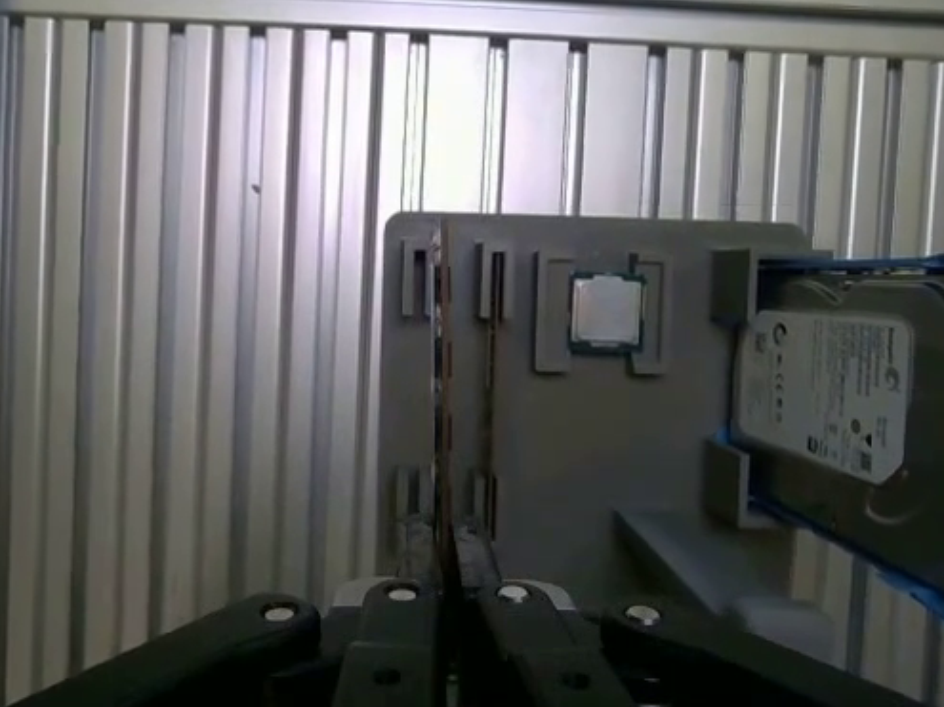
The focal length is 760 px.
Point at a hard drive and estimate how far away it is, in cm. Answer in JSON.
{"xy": [862, 374], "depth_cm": 27.0}
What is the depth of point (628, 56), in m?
0.369
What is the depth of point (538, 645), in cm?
10.0
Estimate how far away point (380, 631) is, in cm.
10.2
